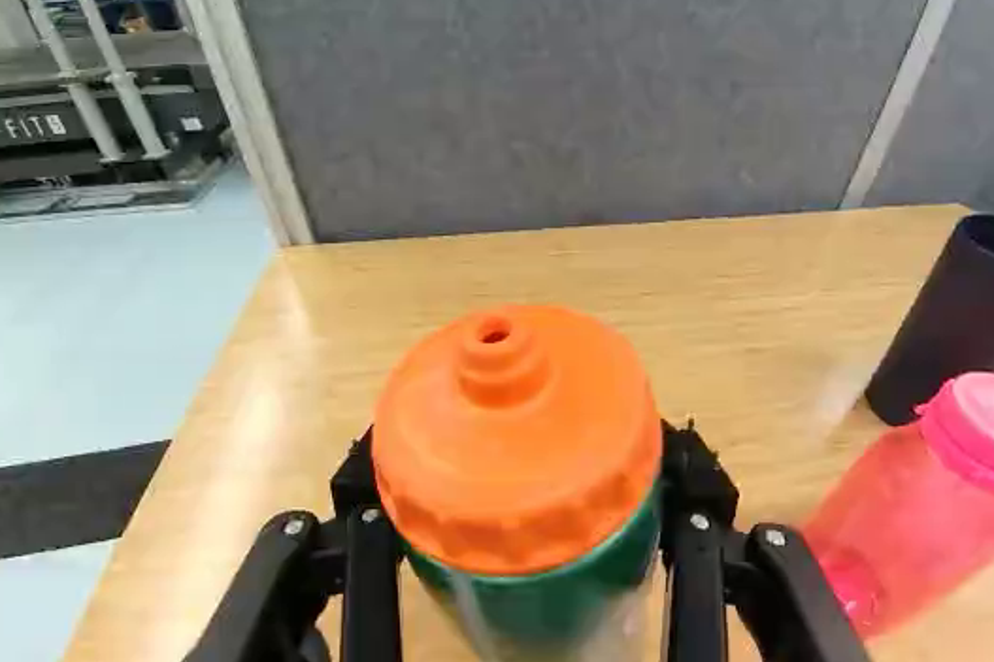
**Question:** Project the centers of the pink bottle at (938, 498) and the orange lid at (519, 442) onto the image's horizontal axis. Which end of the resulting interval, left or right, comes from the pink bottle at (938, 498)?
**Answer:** right

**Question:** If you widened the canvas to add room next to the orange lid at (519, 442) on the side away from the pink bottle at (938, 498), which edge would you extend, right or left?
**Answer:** left

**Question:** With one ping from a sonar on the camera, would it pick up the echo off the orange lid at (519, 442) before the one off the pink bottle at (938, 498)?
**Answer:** yes

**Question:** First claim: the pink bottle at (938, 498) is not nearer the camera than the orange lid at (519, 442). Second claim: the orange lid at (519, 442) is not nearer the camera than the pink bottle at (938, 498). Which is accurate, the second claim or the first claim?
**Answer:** the first claim

